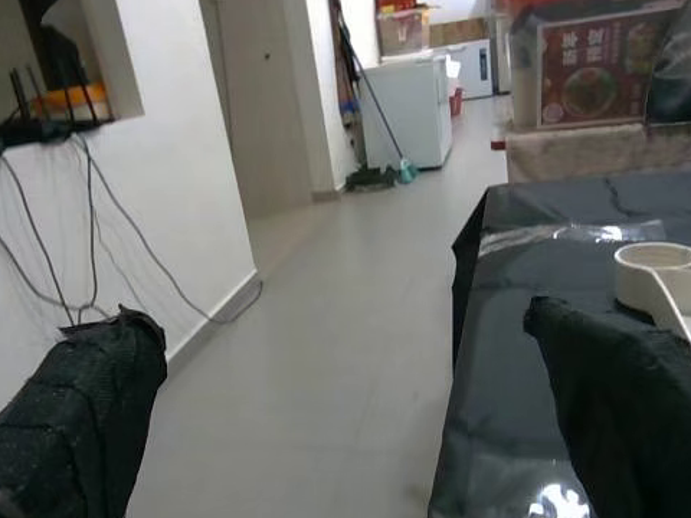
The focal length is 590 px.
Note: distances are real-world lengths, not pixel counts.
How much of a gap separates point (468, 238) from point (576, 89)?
0.483 metres

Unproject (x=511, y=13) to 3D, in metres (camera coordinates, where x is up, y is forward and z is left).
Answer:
(0.449, 1.096, -0.303)

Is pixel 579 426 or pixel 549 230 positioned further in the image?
pixel 549 230

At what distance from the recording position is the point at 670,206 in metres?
0.624

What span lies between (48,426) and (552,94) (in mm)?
1168

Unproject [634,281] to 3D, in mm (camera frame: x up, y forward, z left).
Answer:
(-16, 411, -198)

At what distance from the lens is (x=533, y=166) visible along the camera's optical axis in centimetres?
111.8

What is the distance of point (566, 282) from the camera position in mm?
477

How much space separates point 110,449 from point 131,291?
66.44 inches

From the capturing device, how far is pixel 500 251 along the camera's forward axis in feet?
1.877

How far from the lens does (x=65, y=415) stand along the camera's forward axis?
0.221 ft

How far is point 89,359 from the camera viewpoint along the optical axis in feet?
0.255

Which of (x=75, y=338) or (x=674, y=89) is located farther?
(x=674, y=89)

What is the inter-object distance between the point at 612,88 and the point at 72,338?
116.2 centimetres

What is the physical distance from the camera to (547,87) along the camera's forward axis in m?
1.104

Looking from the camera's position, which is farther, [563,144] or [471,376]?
[563,144]

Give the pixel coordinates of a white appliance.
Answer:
(413, 111)

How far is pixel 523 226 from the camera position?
0.623 metres
